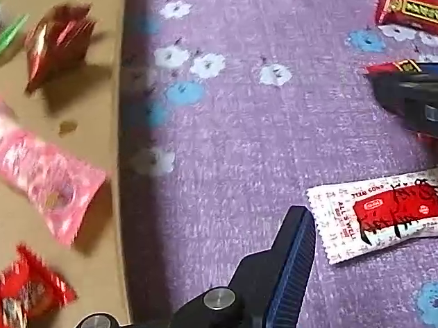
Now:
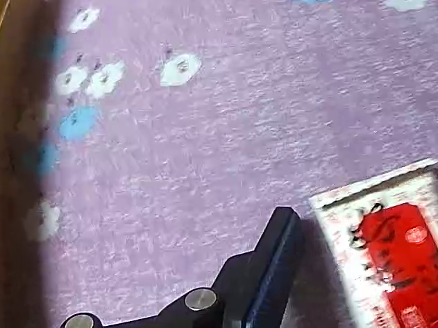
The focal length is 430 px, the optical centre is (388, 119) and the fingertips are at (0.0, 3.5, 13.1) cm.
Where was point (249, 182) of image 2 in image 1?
[337, 160]
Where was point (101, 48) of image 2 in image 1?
[199, 38]
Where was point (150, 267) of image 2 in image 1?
[265, 204]
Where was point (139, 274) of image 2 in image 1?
[255, 208]
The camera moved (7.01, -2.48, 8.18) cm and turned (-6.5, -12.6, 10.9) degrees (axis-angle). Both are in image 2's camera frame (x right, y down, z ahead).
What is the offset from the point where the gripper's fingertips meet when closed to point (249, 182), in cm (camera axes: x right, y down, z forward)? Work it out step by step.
Same point in image 1: (337, 160)
Lens distortion: small
With the camera's turn undone = (337, 160) rotated by (6.5, 12.6, -10.9) degrees = (436, 111)
Shift in x = 436 - 249 = 187 px
Pixels from centre = 436 - 388 = 48 px
Depth = (focal length * move right - pixels from centre * move ahead) / shift = (430 * 7.01 - 48 * 8.18) / 187 = (3014.3 - 392.64) / 187 = 2621.66 / 187 = 14.0 cm
Right of the camera ≈ -4.7 cm
Down from the camera ≈ 2.1 cm
Offset = (right, down, depth) - fingertips = (-4.7, 2.1, 14.0) - (0.0, 3.5, 13.1) = (-4.7, -1.4, 0.9) cm
Would closing now pinch that exact spot? maybe
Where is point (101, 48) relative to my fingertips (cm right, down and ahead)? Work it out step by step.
Same point in image 1: (199, 38)
Lens distortion: too large to triangulate
Depth by eye ≈ 17.5 cm
Right of the camera ≈ -14.1 cm
Down from the camera ≈ -3.5 cm
Offset = (right, down, depth) - fingertips = (-14.1, -3.5, 17.5) - (0.0, 3.5, 13.1) = (-14.1, -7.0, 4.4) cm
Would closing now pinch that exact spot? no
